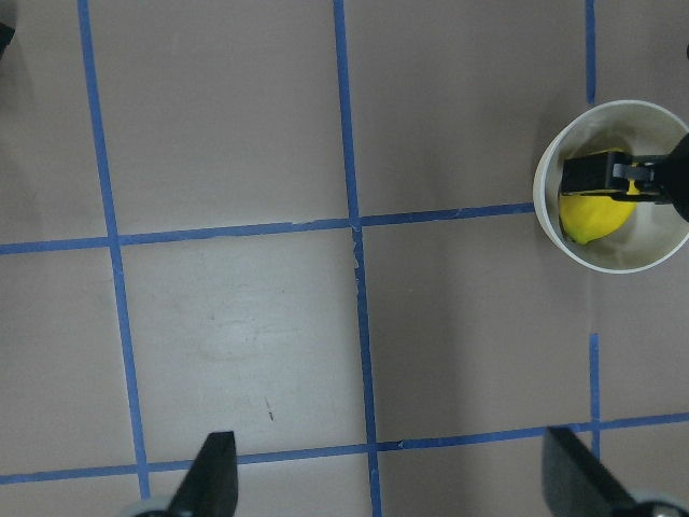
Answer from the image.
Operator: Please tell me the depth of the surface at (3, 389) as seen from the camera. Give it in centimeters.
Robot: The depth is 50.4 cm.
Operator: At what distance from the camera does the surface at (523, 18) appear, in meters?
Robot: Somewhere near 0.480 m.
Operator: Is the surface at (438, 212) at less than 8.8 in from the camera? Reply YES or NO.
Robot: NO
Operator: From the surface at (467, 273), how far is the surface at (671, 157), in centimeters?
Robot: Looks like 21.3 cm.
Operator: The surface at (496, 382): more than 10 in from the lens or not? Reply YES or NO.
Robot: YES
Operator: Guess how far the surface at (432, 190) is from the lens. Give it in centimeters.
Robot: It's 49.6 cm away.
